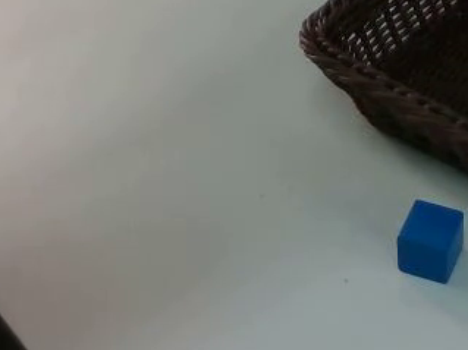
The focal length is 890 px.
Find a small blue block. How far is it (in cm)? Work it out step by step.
Pixel: (430, 237)
Edges: (420, 275), (440, 206)
Span in pixels = √((440 − 420)² + (275 − 206)²) = 72 px
Real span ≈ 3.8 cm
Distance from the camera = focal length × real span ÷ span in pixels = 890 × 3.8 ÷ 72 = 47.0 cm
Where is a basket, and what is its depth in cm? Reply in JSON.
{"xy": [454, 41], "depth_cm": 60.0}
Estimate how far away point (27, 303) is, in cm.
48.3
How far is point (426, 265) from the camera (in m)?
0.47
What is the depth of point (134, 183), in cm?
54.0
